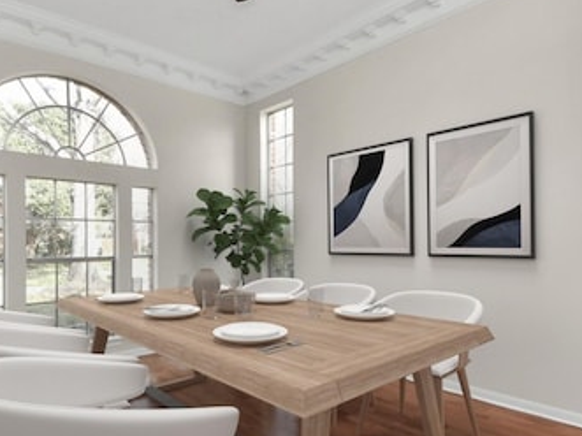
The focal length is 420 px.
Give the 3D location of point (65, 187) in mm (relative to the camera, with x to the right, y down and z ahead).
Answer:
(-2090, -272, 3945)

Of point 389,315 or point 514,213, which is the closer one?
point 389,315

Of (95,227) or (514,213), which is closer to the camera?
(514,213)

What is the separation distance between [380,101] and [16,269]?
3.44m

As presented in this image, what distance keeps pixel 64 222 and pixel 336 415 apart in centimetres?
299

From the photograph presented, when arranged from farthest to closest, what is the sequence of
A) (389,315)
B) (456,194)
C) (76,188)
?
(76,188) > (456,194) > (389,315)

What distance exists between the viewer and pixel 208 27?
394 centimetres

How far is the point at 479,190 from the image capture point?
296cm

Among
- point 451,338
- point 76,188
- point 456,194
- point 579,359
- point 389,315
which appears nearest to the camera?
point 451,338

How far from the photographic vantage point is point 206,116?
4.88 meters

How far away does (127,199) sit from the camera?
4237mm

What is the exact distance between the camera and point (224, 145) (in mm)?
5041

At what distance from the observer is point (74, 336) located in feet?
7.01

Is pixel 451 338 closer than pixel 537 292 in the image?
Yes

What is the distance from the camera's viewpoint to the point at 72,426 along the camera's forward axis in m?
0.82

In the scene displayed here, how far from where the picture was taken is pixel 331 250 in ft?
13.4

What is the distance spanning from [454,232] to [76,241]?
11.1ft

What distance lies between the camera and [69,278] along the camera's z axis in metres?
3.91

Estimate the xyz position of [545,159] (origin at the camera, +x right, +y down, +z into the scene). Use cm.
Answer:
(165, -37, 268)

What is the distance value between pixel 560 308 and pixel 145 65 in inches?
167

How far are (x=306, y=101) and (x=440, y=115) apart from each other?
1.62 metres

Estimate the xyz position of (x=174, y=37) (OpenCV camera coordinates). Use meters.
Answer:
(-1.11, -1.71, 4.13)

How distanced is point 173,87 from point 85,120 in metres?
0.99
